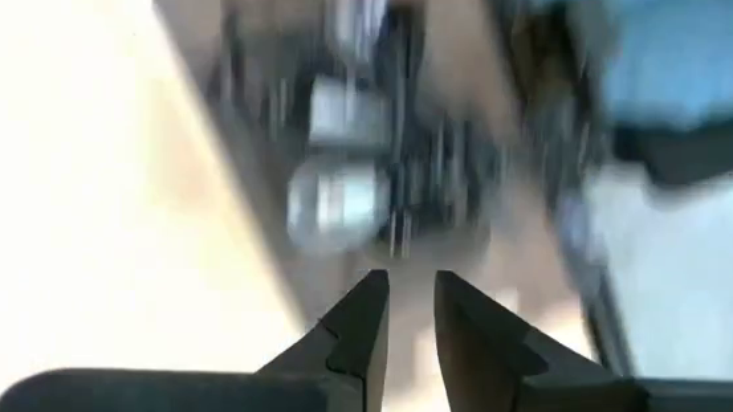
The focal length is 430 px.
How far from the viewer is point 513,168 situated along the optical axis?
11.11 inches

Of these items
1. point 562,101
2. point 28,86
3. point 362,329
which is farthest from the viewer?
point 562,101

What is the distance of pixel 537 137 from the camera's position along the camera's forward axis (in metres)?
0.28

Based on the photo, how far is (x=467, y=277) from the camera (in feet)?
0.91

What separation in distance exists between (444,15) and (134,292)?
9.43 inches

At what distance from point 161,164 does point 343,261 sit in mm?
113

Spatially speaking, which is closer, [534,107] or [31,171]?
[31,171]

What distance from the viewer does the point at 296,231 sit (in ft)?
0.81

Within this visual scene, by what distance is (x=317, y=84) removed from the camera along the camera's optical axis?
246 mm

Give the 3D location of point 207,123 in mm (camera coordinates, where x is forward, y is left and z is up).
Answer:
(231, 85, 44)

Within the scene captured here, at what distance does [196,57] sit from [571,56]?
0.21m

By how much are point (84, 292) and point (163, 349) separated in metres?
0.05

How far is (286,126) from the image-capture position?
9.53 inches

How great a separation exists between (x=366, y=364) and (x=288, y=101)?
0.668 feet

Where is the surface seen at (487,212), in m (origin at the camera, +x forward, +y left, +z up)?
(0.278, -0.078, -0.004)

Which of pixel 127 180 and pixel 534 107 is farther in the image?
pixel 534 107

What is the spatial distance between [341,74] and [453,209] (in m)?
0.11

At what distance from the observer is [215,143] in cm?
23.2

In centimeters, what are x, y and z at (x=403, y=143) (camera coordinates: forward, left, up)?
(26.1, -2.2, 3.8)

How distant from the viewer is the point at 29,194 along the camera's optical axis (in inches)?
8.24

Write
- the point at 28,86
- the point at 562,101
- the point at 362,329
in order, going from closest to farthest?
the point at 362,329
the point at 28,86
the point at 562,101

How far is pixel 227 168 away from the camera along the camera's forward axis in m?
0.23

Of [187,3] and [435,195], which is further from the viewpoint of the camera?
[435,195]
